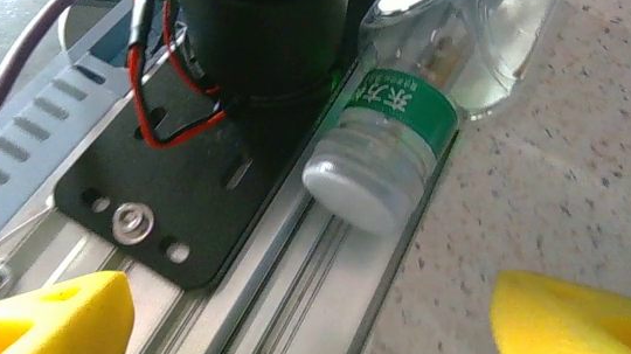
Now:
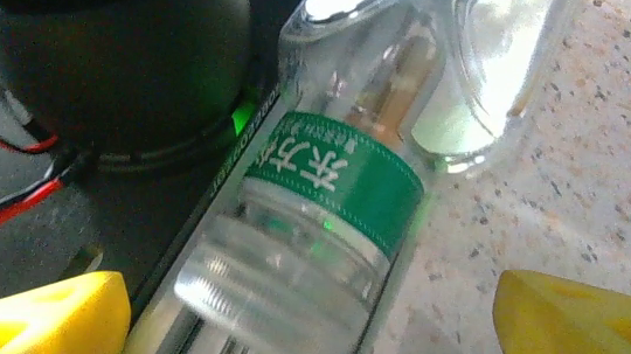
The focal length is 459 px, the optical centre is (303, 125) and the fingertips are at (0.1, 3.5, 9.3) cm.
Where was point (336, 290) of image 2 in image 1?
[407, 167]
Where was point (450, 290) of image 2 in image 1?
[474, 193]
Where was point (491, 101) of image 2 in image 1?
[505, 70]
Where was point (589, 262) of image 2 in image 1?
[570, 180]
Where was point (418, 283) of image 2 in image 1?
[453, 188]
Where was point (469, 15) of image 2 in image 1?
[488, 13]
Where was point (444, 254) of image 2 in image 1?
[470, 171]
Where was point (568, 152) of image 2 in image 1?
[558, 110]
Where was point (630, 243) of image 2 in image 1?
[600, 169]
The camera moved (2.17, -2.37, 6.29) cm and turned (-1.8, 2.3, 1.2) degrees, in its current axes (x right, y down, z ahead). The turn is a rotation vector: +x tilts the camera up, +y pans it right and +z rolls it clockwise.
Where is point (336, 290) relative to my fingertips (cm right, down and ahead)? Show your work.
Same point in image 1: (407, 167)
Lens distortion: small
With the camera's turn undone = (407, 167) rotated by (1.8, -2.3, -1.2) degrees = (388, 150)
Shift in y = 150 - 290 = -140 px
Pixels from centre = 150 - 125 = 25 px
Depth = (focal length * move down - pixels from centre * move ahead) / shift = (459 * (-2.37) - 25 * 6.29) / (-140) = (-1087.83 - 157.25) / (-140) = -1245.08 / (-140) = 8.9 cm
Right of the camera = (x - centre x) * depth / focal length = (336 - 303) * 8.9 / 459 = 0.6 cm
Down from the camera = (y - centre y) * depth / focal length = (290 - 125) * 8.9 / 459 = 3.2 cm
Offset = (right, down, depth) - fingertips = (0.6, 3.2, 8.9) - (0.1, 3.5, 9.3) = (0.5, -0.3, -0.4) cm
If I closed now, would that point be between the fingertips? yes
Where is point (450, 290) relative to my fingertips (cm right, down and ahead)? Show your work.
Same point in image 1: (474, 193)
Lens distortion: small
With the camera's turn undone = (474, 193) rotated by (1.8, -2.3, -1.2) degrees = (454, 174)
Shift in y = 174 - 290 = -116 px
Pixels from centre = 174 - 125 = 49 px
Depth = (focal length * move down - pixels from centre * move ahead) / shift = (459 * (-2.37) - 49 * 6.29) / (-116) = (-1087.83 - 308.21) / (-116) = -1396.04 / (-116) = 12.0 cm
Right of the camera = (x - centre x) * depth / focal length = (450 - 303) * 12.0 / 459 = 3.8 cm
Down from the camera = (y - centre y) * depth / focal length = (290 - 125) * 12.0 / 459 = 4.3 cm
Offset = (right, down, depth) - fingertips = (3.8, 4.3, 12.0) - (0.1, 3.5, 9.3) = (3.7, 0.8, 2.7) cm
If I closed now, would that point be between the fingertips? no
